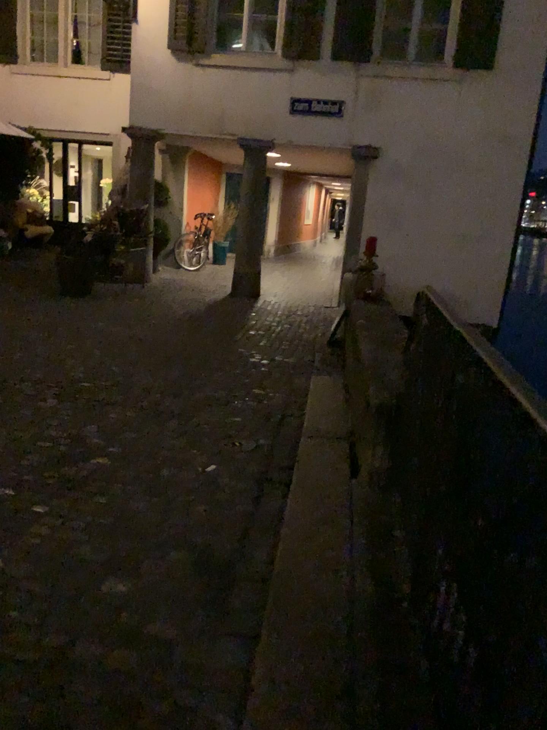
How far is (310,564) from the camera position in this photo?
2.31 m

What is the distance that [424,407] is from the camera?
2.36 m

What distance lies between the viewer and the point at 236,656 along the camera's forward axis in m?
1.89

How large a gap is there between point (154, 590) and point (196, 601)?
0.16 metres

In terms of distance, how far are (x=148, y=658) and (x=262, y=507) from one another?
1.15 metres

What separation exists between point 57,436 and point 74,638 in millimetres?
1695

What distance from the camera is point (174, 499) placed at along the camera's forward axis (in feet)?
9.43

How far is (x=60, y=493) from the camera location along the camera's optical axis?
278 centimetres

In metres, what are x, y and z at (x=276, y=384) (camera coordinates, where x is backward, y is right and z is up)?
(-4.93, 0.03, -0.23)

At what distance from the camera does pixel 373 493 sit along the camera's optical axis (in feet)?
9.66

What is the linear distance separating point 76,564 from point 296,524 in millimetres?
909

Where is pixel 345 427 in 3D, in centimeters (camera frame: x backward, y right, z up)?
(-385, 46, -45)

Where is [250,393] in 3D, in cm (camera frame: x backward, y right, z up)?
(-464, -17, -28)

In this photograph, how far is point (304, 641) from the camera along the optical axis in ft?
6.22

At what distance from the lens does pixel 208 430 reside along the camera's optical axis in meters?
3.80

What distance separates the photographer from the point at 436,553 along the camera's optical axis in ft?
6.25
